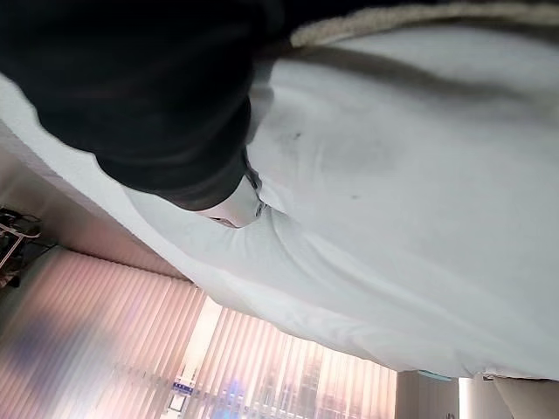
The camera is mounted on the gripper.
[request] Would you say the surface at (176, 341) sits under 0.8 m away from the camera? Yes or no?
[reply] No.
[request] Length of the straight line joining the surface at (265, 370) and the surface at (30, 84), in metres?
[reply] ~1.9 m.
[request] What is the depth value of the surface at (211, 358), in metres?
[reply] ~1.7 m.
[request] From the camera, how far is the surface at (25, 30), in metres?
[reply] ~0.1 m.
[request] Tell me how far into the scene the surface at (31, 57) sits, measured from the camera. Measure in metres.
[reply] ~0.1 m.
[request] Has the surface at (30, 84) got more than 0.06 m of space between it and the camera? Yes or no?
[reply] Yes.
